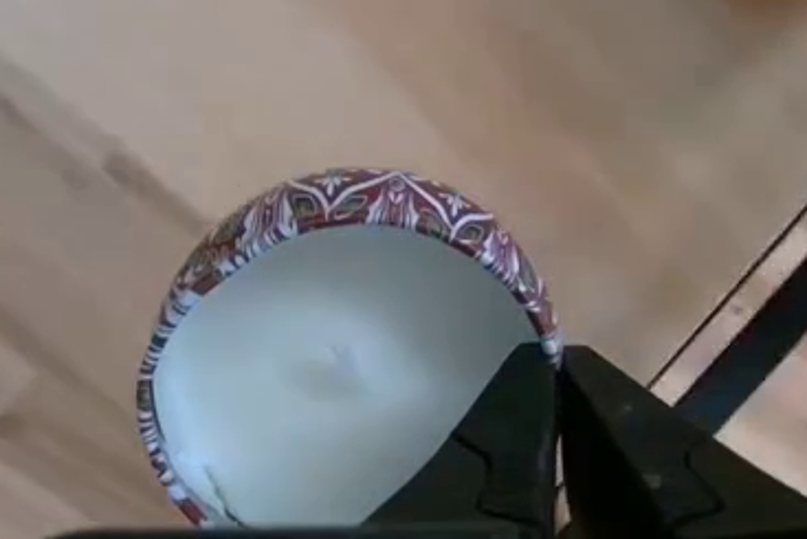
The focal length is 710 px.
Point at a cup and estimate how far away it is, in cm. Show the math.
Location: (355, 302)
Edges: (161, 480), (484, 211)
Size in pixels = √((484 − 161)² + (480 − 211)²) = 420 px
Physical size ≈ 6.5 cm
Distance = focal length × physical size / size in pixels = 710 × 6.5 / 420 = 11.0 cm
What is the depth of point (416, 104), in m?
0.159
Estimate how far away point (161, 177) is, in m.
0.299
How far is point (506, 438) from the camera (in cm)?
7.2
